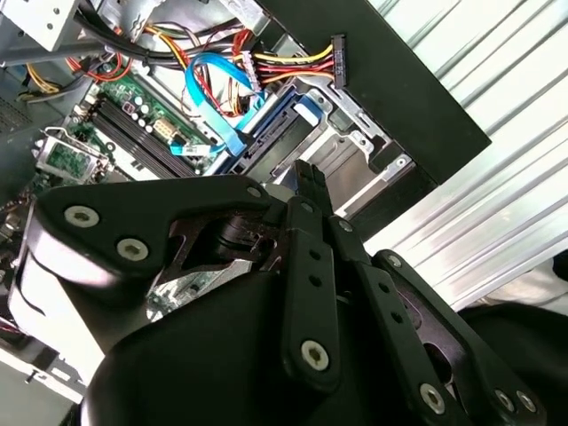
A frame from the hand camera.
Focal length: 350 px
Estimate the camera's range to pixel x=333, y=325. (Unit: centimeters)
7.4 cm
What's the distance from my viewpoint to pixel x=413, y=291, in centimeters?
11.2 cm
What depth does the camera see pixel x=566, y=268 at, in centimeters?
69.4 cm
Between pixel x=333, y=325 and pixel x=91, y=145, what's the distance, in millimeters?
398 mm
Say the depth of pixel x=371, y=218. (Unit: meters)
0.217 m
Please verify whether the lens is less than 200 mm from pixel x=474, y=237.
no
